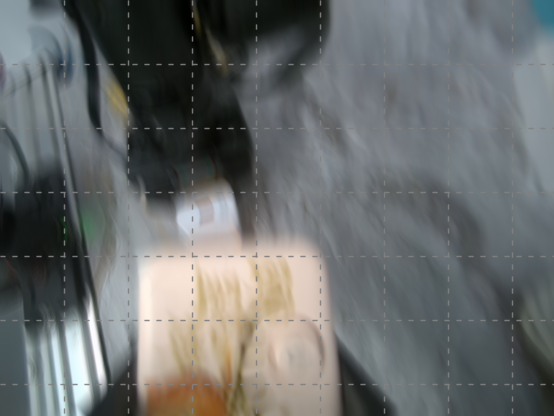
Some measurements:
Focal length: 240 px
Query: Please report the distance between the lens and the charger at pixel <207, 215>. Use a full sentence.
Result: The depth at the charger at pixel <207, 215> is 188 mm.
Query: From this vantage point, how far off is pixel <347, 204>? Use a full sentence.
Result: From the viewpoint of this photo, pixel <347, 204> is 278 mm away.
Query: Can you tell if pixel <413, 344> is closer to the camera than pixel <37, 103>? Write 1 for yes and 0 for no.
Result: 1
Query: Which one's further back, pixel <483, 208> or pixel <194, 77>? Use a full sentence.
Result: From the camera's viewpoint, the farther of pixel <483, 208> and pixel <194, 77> is pixel <483, 208>.
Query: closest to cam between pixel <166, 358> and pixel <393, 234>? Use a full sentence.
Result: Between pixel <166, 358> and pixel <393, 234>, the one closer to the camera is pixel <166, 358>.
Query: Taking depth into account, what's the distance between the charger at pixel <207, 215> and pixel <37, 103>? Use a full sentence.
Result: In the real scene, the charger at pixel <207, 215> and pixel <37, 103> are separated by 399 mm, point to point.
